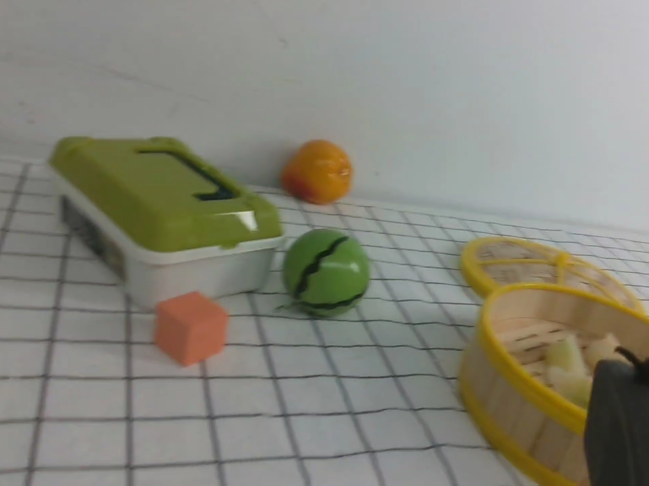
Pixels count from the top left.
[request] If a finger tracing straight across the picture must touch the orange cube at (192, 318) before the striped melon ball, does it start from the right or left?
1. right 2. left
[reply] 2
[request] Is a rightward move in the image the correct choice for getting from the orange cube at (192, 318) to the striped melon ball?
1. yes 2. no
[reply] 1
